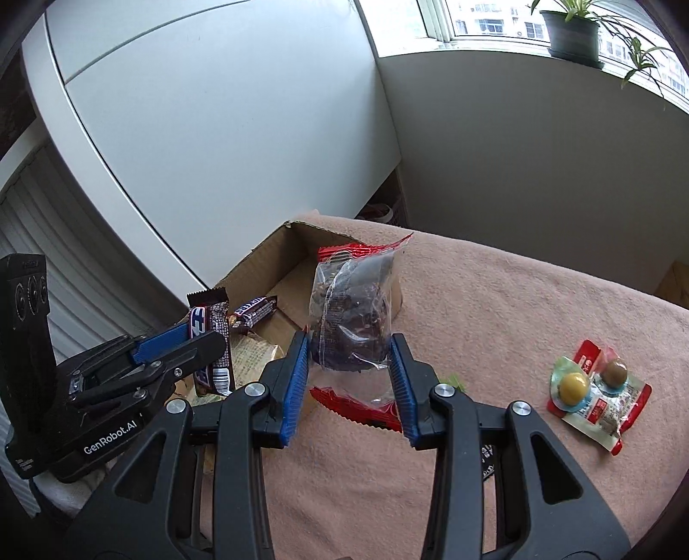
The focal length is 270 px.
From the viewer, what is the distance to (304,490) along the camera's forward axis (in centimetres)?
16.5

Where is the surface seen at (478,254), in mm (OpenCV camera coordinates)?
(151, -19, 274)

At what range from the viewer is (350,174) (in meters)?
0.56

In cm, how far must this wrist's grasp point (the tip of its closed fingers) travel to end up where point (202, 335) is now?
8.4

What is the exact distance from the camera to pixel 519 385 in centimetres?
17.3

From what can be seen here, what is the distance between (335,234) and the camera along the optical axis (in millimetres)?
274

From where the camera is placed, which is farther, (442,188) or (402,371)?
(442,188)

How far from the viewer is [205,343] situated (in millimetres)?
133

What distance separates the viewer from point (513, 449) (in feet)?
0.16

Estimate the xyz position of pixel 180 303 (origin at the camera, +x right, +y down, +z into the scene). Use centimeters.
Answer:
(-22.7, 4.3, 31.1)

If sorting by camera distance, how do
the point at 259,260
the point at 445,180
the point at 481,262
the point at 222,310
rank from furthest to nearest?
the point at 445,180
the point at 259,260
the point at 481,262
the point at 222,310

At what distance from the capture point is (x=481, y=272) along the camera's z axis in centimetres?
25.8

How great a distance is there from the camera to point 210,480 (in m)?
0.15

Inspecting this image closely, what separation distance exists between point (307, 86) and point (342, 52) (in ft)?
0.50

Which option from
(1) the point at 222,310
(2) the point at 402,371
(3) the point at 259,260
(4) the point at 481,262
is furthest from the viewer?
(3) the point at 259,260

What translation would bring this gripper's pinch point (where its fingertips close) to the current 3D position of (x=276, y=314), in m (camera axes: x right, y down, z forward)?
(-0.083, 0.014, 0.174)

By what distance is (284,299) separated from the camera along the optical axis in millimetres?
315

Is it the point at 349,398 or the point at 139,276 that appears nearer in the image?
the point at 349,398

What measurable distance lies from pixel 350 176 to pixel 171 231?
0.40 m

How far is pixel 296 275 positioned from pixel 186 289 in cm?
15.6

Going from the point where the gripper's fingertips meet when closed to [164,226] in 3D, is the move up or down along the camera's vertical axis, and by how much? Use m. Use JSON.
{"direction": "up", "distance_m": 0.093}

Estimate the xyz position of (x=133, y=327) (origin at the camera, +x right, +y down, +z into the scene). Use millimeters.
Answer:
(-383, 101, 357)

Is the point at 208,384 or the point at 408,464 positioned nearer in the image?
the point at 208,384

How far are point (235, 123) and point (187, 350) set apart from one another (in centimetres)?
32.6

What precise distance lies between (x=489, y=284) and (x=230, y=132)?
0.38m

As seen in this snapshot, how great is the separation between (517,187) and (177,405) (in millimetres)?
762

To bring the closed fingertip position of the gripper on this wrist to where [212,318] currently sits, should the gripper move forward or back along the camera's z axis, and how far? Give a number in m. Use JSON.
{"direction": "forward", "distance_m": 0.023}
